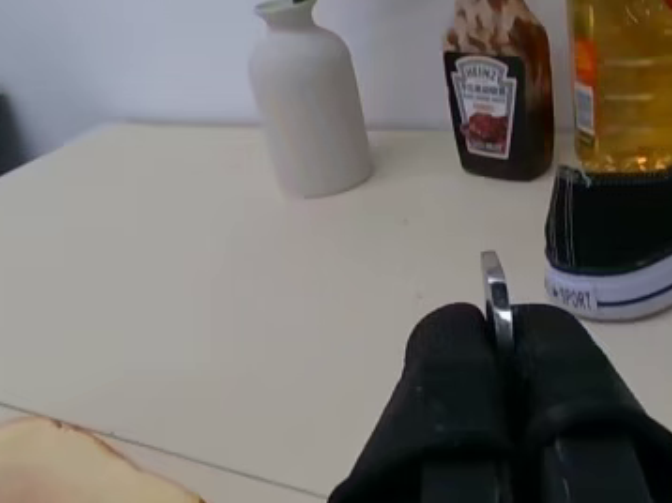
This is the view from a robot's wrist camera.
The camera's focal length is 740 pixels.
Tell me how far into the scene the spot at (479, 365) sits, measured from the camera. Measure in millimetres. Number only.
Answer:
75
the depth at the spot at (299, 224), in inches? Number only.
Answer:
20.7
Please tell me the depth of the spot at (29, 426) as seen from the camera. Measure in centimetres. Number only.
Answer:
35.8
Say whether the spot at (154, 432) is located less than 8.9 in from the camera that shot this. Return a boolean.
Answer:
false
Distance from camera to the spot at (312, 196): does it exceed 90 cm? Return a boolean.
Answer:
false
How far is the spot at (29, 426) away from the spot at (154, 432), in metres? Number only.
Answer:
0.058
